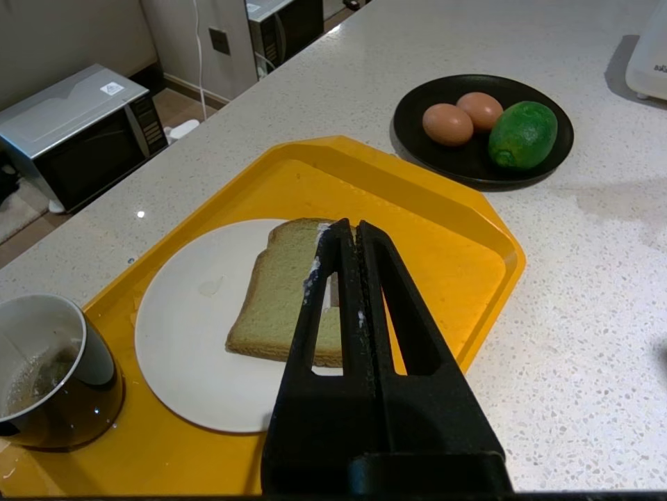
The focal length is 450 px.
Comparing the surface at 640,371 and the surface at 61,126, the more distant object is the surface at 61,126.
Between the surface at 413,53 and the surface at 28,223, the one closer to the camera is the surface at 413,53.
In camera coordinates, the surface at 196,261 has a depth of 42.1 cm.
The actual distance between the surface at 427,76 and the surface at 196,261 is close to 42.4 cm.
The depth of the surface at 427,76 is 63.9 cm.
